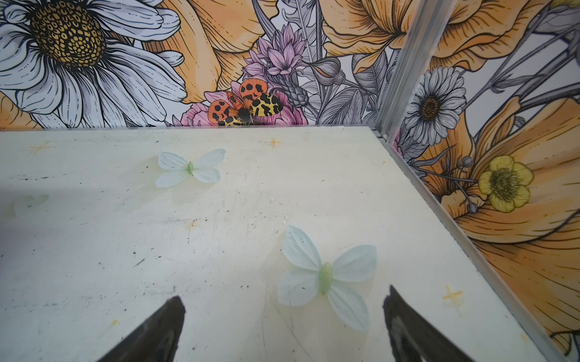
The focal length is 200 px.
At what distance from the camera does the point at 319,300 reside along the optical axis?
0.187 meters

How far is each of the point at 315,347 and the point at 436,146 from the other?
35.7cm

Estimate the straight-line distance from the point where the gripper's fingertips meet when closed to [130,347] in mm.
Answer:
57

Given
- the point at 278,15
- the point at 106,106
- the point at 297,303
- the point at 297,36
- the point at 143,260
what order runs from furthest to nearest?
the point at 106,106 > the point at 297,36 > the point at 278,15 > the point at 143,260 > the point at 297,303

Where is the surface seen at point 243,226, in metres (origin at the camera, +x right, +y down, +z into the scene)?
(-0.048, 0.040, 0.240)

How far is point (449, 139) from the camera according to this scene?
0.324m

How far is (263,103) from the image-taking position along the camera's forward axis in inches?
16.16

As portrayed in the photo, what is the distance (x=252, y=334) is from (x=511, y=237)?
1.052 ft

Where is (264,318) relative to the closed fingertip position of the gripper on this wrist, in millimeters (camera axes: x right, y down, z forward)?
(-16, 53, 81)

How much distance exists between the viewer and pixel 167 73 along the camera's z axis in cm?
35.5

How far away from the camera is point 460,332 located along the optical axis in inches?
6.83

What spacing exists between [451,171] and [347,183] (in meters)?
0.177

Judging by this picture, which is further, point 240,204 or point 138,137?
point 138,137

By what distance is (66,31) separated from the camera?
1.000ft

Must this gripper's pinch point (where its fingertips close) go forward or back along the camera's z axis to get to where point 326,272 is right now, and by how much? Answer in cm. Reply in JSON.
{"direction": "forward", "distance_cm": 11.0}

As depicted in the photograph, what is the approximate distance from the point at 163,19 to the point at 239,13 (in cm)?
11.5

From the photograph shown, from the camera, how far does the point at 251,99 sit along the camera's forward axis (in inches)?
15.86

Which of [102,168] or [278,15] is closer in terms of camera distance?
[102,168]

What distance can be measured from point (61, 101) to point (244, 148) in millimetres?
347

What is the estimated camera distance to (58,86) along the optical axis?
1.148 feet

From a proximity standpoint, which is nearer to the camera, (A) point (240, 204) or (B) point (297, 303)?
(B) point (297, 303)

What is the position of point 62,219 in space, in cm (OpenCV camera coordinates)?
(-26.0, 3.2, 23.6)

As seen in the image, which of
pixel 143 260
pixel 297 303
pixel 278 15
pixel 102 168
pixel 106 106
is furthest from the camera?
pixel 106 106

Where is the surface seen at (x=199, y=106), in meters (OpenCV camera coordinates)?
(-0.168, -0.156, 0.400)

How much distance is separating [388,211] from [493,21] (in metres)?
0.259

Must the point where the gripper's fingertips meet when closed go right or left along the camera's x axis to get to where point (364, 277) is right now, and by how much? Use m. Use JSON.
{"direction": "right", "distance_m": 0.082}

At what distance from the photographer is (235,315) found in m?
0.175
